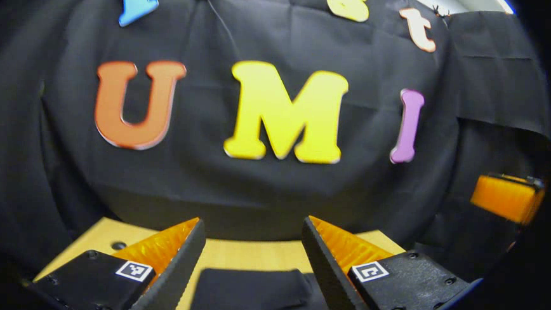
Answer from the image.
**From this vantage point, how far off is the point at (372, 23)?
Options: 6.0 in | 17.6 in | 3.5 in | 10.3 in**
17.6 in

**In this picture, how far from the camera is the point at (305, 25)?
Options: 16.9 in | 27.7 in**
16.9 in

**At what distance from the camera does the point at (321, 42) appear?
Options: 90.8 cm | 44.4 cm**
44.4 cm

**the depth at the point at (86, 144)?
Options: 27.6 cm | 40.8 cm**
40.8 cm

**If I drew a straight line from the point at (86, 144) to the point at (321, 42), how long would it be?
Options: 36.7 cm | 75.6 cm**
75.6 cm

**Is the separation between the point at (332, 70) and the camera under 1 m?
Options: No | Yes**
Yes

